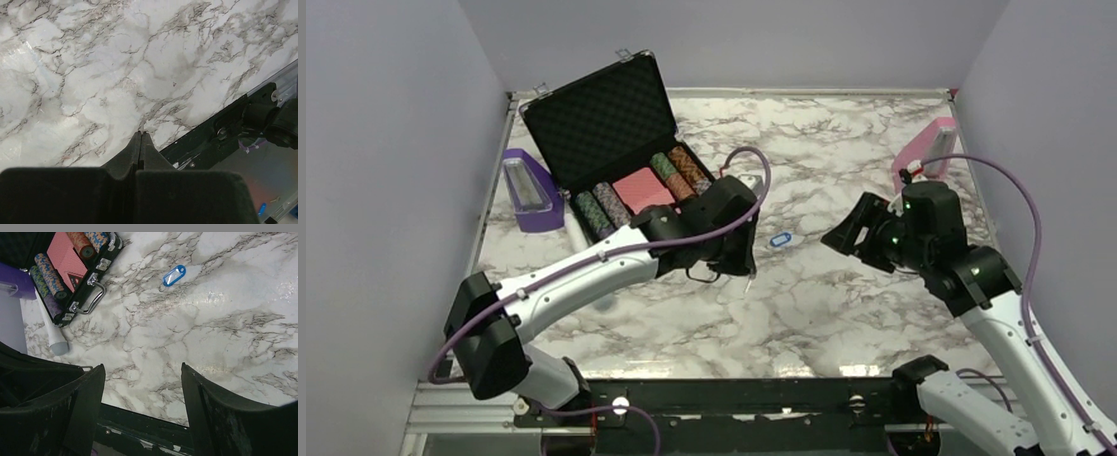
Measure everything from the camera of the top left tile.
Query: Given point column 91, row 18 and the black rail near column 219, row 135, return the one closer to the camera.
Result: Point column 91, row 18
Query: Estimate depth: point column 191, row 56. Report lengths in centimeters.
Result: About 33.3 centimeters
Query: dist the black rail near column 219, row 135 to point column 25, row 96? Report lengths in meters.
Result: About 0.372 meters
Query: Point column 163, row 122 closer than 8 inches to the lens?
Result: No
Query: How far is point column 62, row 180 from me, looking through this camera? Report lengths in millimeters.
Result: About 32 millimeters
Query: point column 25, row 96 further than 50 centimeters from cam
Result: No
